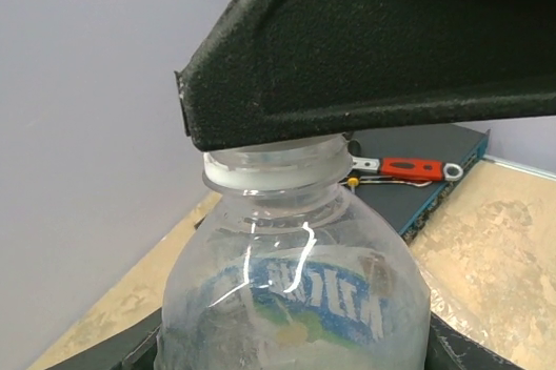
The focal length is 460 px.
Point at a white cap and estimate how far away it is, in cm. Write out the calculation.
Pixel: (291, 164)
Edges: (206, 176), (350, 156)
Apparent size = √((350 − 206)² + (176 − 156)²) = 145 px
Physical size ≈ 3.0 cm
Depth = focal length × physical size / apparent size = 460 × 3.0 / 145 = 9.5 cm
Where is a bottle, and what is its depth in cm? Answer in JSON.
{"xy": [293, 333], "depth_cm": 9.3}
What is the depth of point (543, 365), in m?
0.56
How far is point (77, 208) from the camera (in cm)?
65.6
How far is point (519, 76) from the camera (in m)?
0.07
